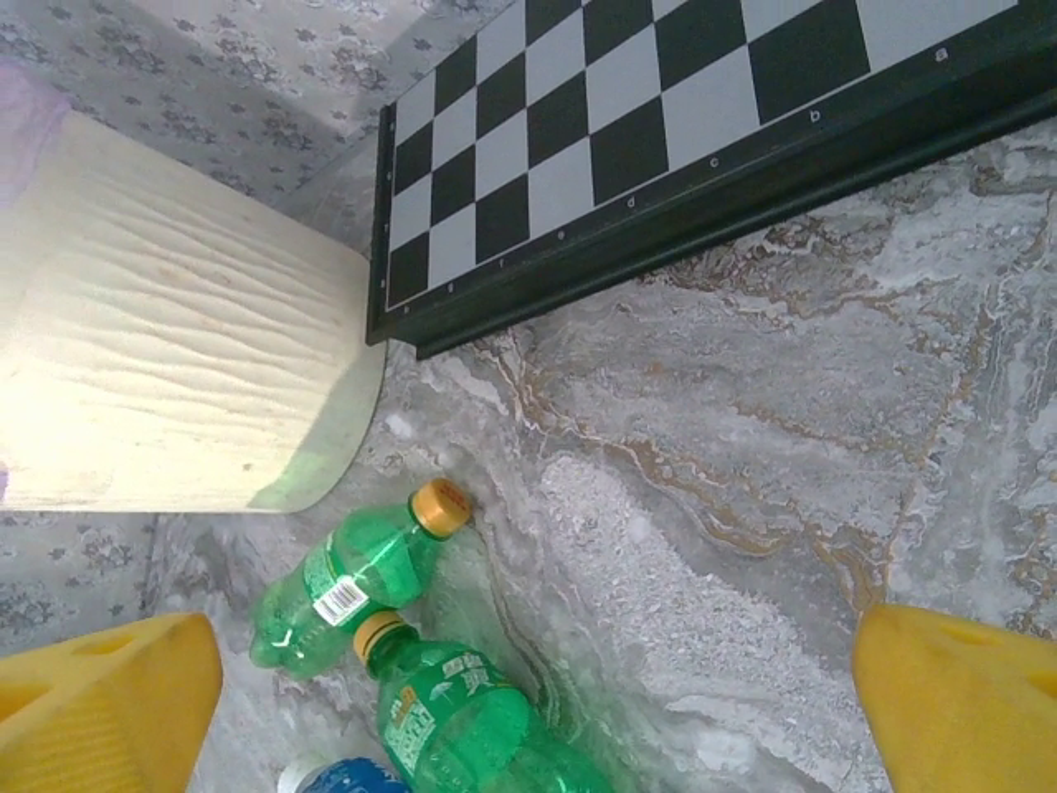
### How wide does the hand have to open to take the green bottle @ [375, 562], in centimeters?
~5.2 centimeters

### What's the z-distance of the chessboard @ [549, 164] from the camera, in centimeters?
~32.1 centimeters

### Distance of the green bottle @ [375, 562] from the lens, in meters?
~0.346 meters

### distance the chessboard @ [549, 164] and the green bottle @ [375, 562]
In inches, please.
~8.9 inches

